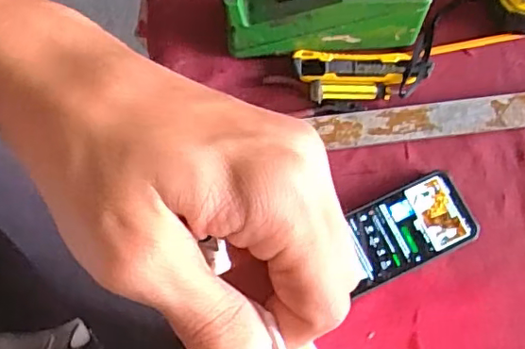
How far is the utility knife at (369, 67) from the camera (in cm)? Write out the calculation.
Edges: (293, 67), (431, 69)
Actual size across the line of sight ≈ 14.9 cm
Apparent size = sqrt((431 - 293)^2 + (69 - 67)^2) = 138 px
Focal length ≈ 560 px
Distance from the camera = focal length * actual size / apparent size = 560 * 14.9 / 138 = 60.5 cm
